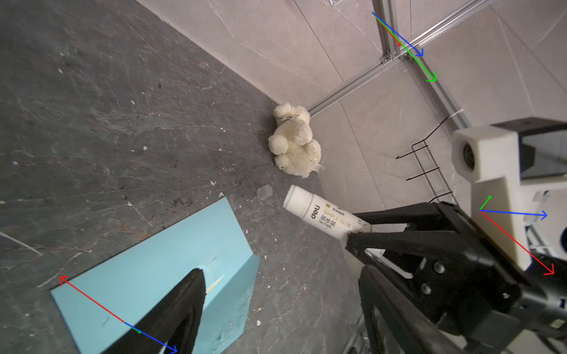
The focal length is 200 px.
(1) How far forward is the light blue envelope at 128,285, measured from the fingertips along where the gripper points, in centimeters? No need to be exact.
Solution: 7 cm
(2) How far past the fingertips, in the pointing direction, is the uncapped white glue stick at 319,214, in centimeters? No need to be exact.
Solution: 7 cm
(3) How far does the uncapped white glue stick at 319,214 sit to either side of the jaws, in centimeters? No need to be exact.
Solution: 3 cm right
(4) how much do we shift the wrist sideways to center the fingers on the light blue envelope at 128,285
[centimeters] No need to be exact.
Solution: 16 cm left
